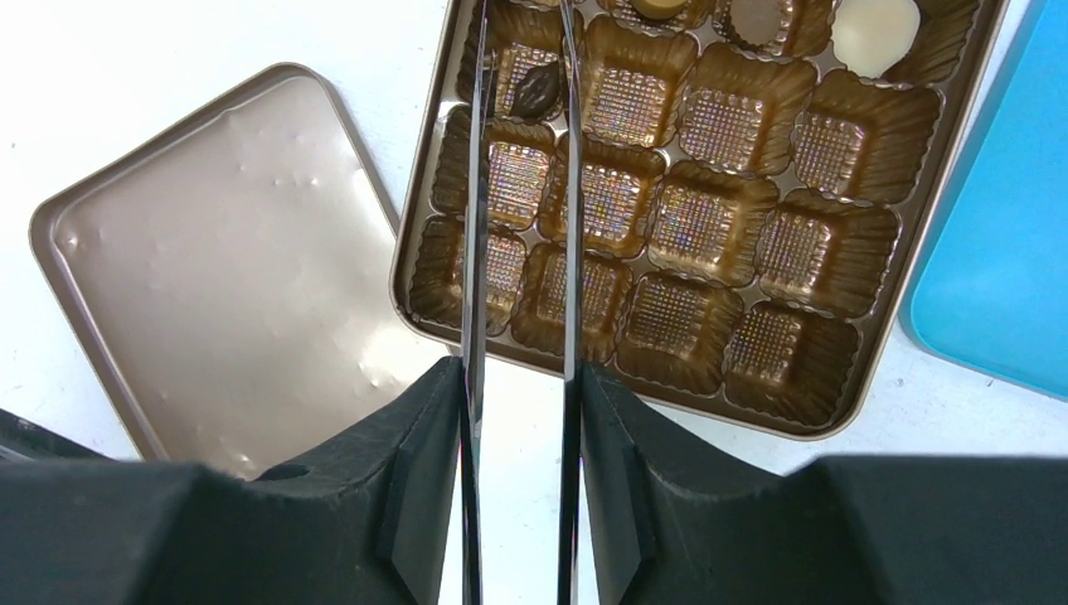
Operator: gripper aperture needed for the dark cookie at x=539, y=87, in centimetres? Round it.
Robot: 2 centimetres
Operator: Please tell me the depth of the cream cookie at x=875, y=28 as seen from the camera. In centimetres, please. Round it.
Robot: 21 centimetres
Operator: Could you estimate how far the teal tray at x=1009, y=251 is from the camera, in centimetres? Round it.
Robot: 23 centimetres
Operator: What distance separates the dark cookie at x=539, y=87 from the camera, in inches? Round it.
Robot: 9 inches
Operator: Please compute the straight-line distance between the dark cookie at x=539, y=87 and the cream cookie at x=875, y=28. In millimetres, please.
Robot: 133 millimetres
